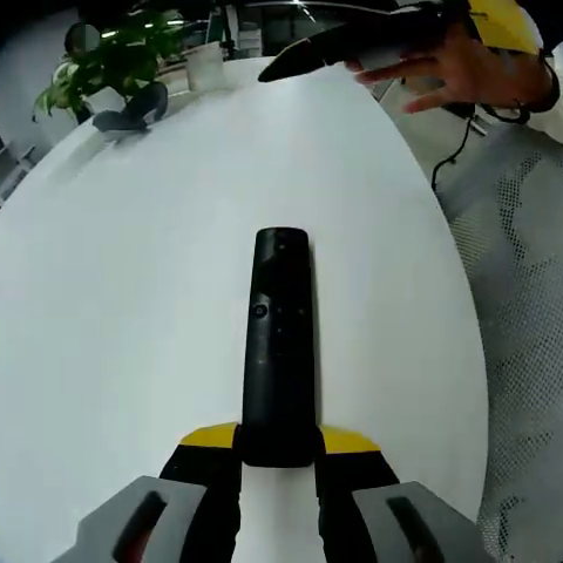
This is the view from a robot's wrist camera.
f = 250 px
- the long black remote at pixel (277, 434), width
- 1.3 inches
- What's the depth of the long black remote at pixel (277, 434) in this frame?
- 4.1 inches
